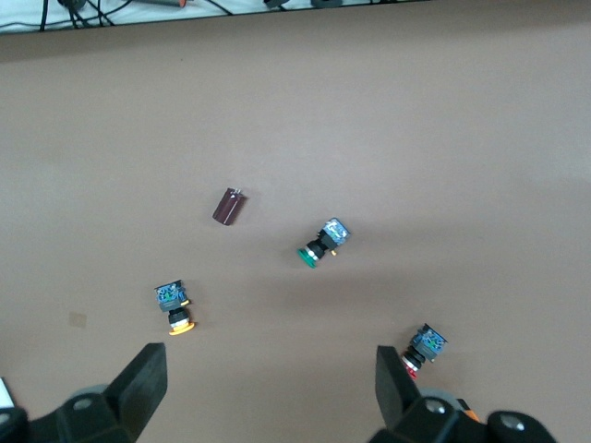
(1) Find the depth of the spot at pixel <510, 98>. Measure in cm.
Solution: 51.7
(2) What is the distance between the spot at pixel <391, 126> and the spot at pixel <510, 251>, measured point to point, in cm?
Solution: 25.9
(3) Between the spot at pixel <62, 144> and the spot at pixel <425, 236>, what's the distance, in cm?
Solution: 58.4
